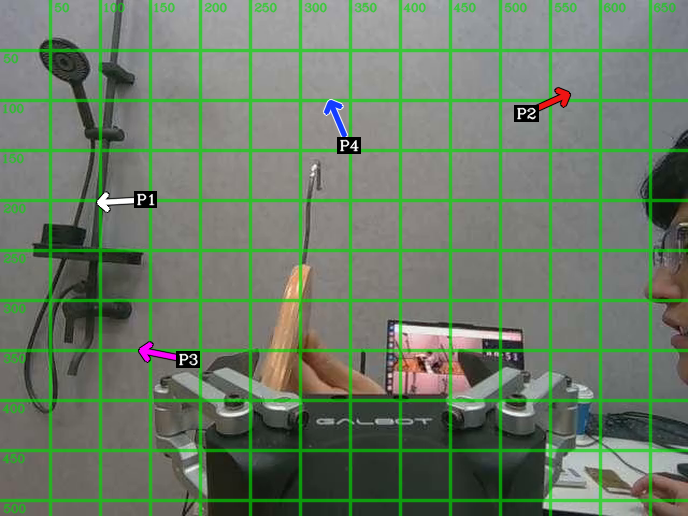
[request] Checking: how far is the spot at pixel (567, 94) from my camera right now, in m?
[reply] 1.22
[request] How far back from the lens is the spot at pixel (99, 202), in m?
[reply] 1.24
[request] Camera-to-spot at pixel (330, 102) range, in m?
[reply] 1.26
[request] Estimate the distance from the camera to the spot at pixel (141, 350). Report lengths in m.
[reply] 1.28
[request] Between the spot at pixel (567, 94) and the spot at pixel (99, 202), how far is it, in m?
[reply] 1.41
